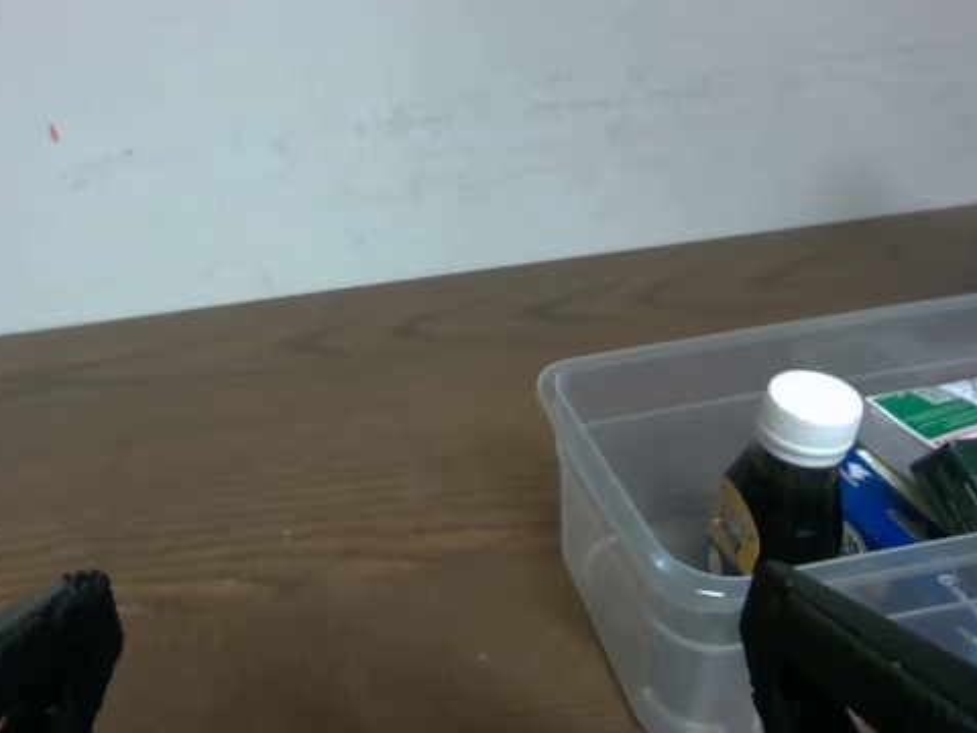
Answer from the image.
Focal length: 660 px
Operator: how far sideways is the dark bottle near (778,516) from the tool tip
Options: left by 13 centimetres | right by 13 centimetres
Robot: right by 13 centimetres
Operator: Relative distance to fingertips: is the white cap near (809,416) or the container near (650,406) closer?
Options: the white cap | the container
Robot: the white cap
Operator: How far in front of the end effector tip, along its axis, is the dark bottle near (778,516)?
Options: 31 centimetres | 7 centimetres | 19 centimetres | 11 centimetres
Robot: 11 centimetres
